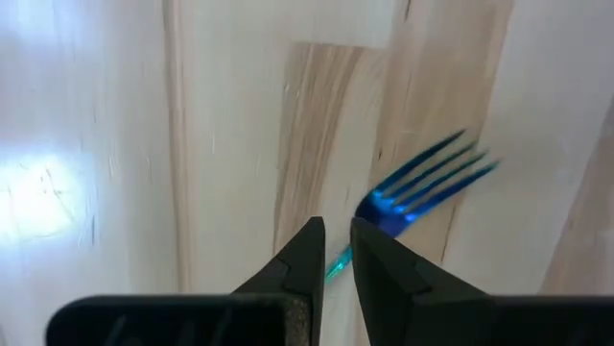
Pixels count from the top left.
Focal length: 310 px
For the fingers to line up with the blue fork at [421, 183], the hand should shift 4.1 cm right.
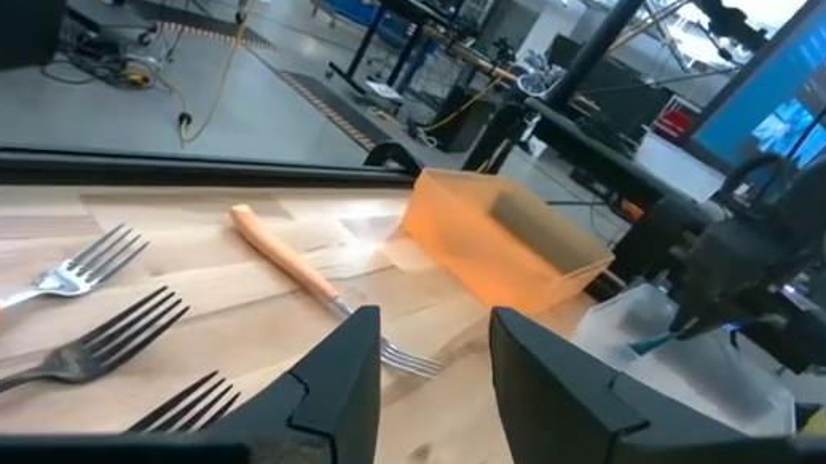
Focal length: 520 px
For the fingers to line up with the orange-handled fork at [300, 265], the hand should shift 7.9 cm left.
